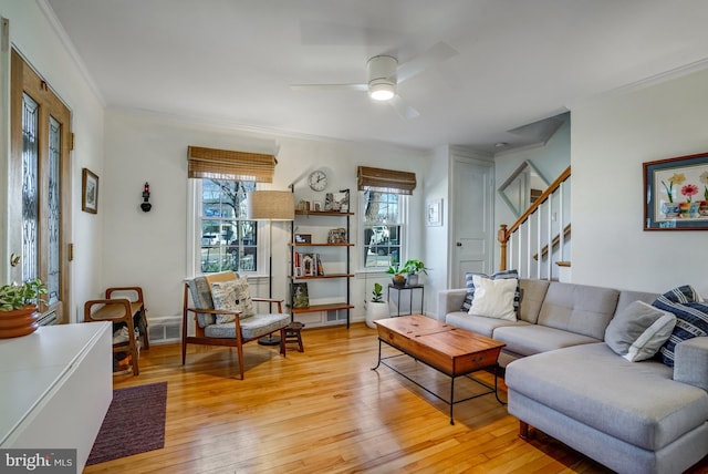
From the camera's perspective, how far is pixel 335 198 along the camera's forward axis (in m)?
4.68

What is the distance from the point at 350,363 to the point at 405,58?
106 inches

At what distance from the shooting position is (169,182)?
389cm

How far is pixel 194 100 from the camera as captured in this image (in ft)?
11.2

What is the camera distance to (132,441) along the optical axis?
208 cm

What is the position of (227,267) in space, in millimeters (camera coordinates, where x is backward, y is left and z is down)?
(-4270, 1543, 371)

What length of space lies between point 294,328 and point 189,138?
7.97 ft

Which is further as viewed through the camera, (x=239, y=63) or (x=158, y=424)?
(x=239, y=63)

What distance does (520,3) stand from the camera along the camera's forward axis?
1964mm

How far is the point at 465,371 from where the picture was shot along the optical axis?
7.72ft

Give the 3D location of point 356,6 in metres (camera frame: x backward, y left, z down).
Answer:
(-2.00, -0.02, -1.32)

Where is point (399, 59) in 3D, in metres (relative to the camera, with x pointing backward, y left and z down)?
(-2.57, -0.34, -1.30)

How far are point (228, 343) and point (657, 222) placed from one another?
12.3ft

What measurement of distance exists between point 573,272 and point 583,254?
208 mm

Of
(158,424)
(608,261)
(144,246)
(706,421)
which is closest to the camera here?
(706,421)

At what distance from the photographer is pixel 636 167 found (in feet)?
9.83

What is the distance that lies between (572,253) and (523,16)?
90.5 inches

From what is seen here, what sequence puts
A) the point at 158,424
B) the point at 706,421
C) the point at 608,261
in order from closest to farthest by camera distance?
1. the point at 706,421
2. the point at 158,424
3. the point at 608,261

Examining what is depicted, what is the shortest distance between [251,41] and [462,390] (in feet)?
9.86

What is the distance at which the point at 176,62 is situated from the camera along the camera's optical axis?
2.68 m

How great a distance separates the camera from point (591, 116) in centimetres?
330

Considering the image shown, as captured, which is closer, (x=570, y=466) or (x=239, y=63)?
(x=570, y=466)

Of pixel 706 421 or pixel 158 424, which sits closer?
pixel 706 421
